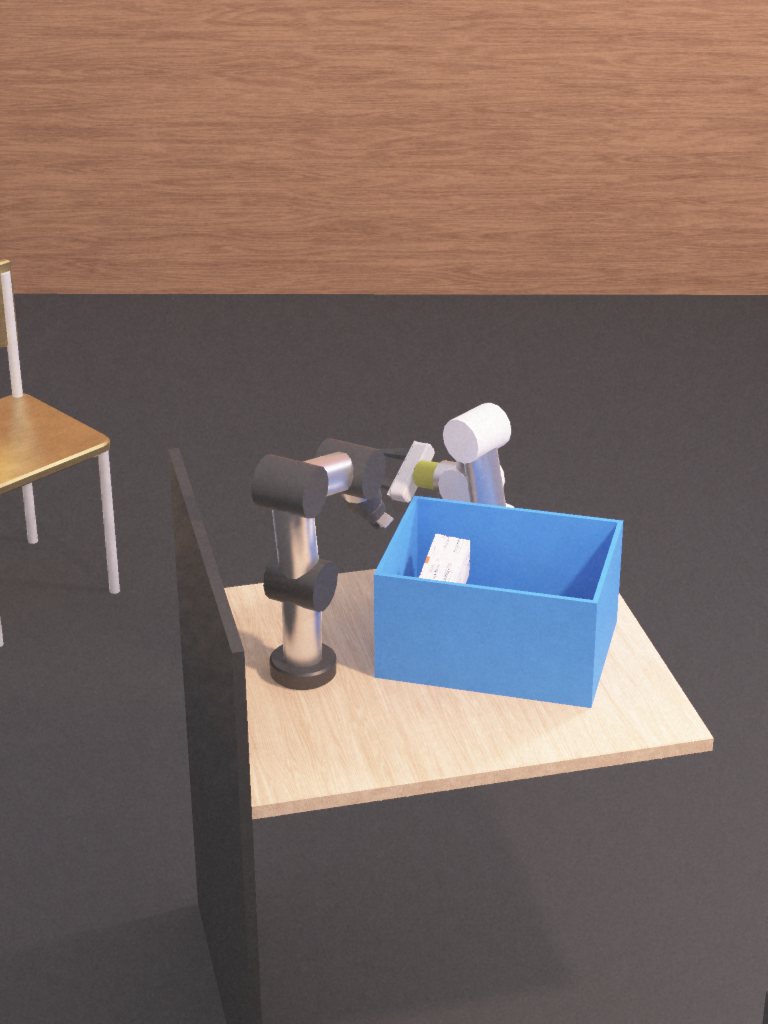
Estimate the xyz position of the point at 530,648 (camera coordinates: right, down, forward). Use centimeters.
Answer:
(25.9, 24.2, 353.6)

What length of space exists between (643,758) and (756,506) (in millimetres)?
2488

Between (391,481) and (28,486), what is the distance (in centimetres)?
184.2

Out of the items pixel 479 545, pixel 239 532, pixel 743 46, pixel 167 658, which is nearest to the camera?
pixel 479 545

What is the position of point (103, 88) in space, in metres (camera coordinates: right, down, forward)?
(-0.964, -1.456, 6.870)

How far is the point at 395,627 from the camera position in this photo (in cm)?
358.7

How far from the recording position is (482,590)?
3503 millimetres

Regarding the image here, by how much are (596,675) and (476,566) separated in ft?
1.22

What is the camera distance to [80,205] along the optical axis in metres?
7.08

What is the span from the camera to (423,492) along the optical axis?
5.92m

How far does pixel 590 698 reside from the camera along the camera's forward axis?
3.55 meters

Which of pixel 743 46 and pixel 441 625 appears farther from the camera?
pixel 743 46

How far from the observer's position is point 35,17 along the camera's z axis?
22.159ft

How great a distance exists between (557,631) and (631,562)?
6.858ft

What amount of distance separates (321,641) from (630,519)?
90.87 inches

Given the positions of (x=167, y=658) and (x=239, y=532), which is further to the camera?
(x=239, y=532)

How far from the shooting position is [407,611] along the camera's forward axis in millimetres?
3564

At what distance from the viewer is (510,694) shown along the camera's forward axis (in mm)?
3594

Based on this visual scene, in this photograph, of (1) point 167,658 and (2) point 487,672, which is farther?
(1) point 167,658

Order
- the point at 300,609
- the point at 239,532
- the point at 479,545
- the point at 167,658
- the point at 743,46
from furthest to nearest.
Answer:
the point at 743,46, the point at 239,532, the point at 167,658, the point at 479,545, the point at 300,609

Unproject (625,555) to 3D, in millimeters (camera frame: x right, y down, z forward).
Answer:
(676, 122, 5592)

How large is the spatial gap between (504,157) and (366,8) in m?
0.71

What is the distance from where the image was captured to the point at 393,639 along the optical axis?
3601 mm
